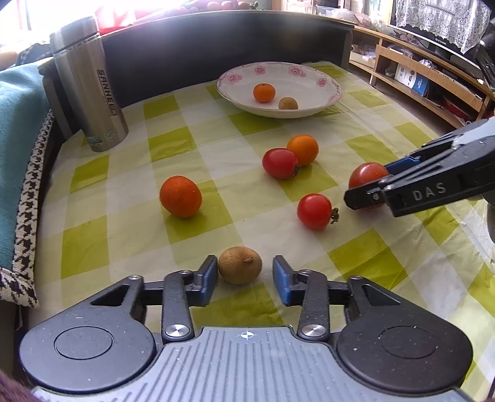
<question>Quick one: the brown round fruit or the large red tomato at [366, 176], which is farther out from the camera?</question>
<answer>the large red tomato</answer>
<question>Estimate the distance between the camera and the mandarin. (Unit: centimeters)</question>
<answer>17.4 centimeters</answer>
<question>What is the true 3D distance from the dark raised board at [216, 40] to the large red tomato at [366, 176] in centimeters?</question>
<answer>33.1 centimeters</answer>
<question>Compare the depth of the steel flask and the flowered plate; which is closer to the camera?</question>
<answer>the steel flask</answer>
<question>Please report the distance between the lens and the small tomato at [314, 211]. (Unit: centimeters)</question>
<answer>17.5 centimeters</answer>
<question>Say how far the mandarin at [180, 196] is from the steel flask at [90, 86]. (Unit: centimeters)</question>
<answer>19.1 centimeters</answer>
